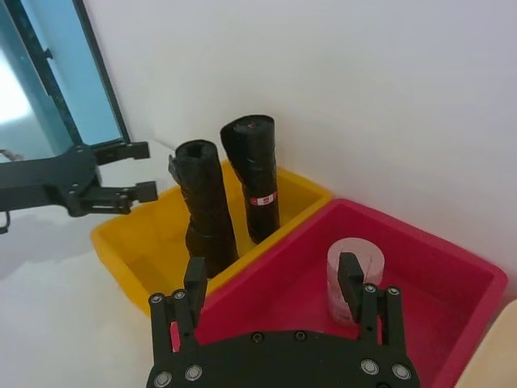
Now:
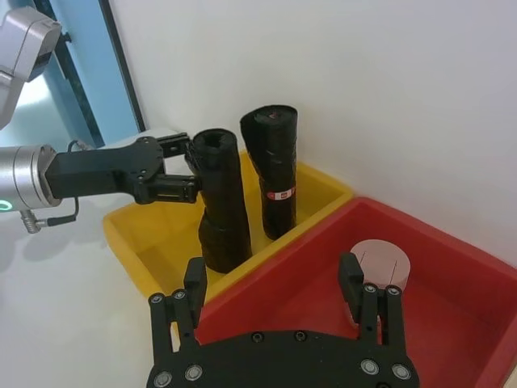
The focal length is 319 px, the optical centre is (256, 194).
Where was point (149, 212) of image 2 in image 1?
[137, 223]
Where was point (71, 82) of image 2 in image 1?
[53, 98]
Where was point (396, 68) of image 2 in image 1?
[362, 77]
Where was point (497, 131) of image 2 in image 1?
[454, 132]
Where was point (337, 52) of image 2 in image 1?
[308, 64]
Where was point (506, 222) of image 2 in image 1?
[469, 215]
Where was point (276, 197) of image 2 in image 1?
[259, 202]
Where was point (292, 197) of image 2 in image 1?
[274, 202]
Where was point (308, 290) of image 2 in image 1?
[294, 290]
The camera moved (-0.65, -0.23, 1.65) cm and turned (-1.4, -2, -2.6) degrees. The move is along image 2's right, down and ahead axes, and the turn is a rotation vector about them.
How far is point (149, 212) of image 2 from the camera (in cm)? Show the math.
Same point in image 1: (137, 223)
Lens distortion: small
Without the rotation = (137, 223) rotated by (1.4, 2, 2.6) degrees = (149, 210)
Parallax in y = 210 − 212 = -2 px, too small to triangulate
Estimated depth ≈ 39.6 cm
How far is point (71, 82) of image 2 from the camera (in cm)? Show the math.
Same point in image 1: (53, 98)
Lens distortion: small
Without the rotation = (53, 98) rotated by (1.4, 2, 2.6) degrees = (71, 83)
Parallax in y = 83 − 82 = 1 px, too small to triangulate
Estimated depth ≈ 154.8 cm
